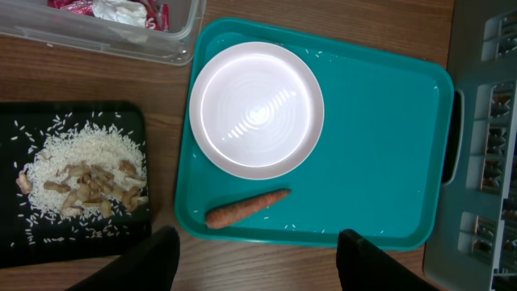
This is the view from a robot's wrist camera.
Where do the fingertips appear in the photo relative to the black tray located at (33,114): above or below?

Below.

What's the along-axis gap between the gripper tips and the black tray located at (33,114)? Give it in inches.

9.2 inches.

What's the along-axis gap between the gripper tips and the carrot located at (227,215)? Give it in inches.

8.2 inches.

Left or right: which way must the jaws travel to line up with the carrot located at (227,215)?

Left.

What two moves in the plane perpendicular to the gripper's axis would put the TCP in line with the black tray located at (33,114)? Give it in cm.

27.9 centimetres left and 3.4 centimetres down.

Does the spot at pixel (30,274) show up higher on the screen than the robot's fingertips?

No.

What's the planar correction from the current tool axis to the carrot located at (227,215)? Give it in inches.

1.7 inches left and 6.7 inches down.

